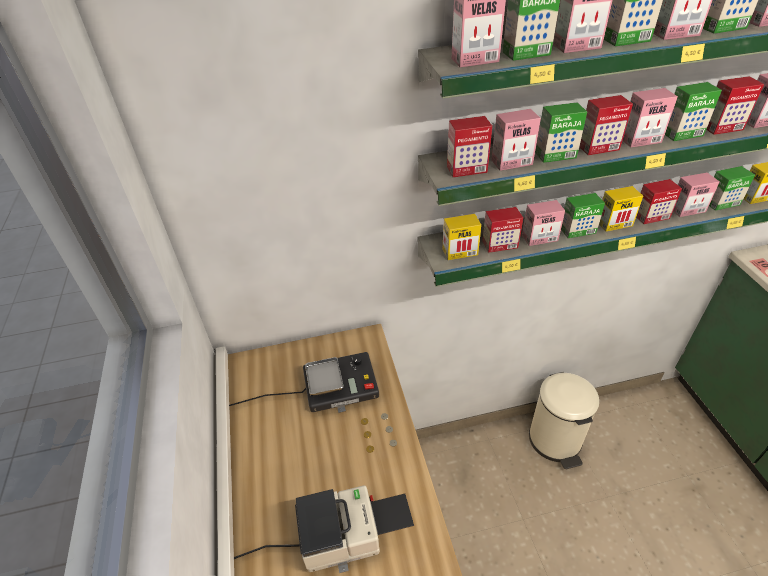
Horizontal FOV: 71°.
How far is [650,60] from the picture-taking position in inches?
51.49

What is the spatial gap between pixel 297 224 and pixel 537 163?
0.72 m

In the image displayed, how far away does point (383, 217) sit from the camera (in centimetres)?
169.0

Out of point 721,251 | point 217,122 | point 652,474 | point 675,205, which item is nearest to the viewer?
point 217,122

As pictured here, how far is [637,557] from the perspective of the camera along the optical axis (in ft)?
7.18

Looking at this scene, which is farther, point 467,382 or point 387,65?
point 467,382

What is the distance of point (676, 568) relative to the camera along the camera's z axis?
215.3 centimetres

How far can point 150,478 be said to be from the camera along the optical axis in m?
1.18

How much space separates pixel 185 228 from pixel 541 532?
1.89 m

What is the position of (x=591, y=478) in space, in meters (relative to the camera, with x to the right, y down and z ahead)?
(0.948, 0.870, 2.442)

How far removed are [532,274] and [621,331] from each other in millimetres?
695

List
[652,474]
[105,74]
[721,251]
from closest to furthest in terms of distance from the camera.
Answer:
1. [105,74]
2. [721,251]
3. [652,474]

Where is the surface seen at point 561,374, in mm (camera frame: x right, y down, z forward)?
(802, 391, 2414)

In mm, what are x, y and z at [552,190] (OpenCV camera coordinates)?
(561, -324, 1778)

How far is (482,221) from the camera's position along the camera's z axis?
5.896 ft

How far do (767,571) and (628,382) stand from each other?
92.8cm

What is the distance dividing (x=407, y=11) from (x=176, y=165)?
0.71 m

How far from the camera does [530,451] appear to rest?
2.55m

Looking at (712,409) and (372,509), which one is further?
(712,409)

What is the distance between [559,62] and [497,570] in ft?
6.28

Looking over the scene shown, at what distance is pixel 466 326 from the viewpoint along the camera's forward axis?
7.040 ft

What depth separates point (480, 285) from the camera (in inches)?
78.92

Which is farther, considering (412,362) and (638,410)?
(638,410)
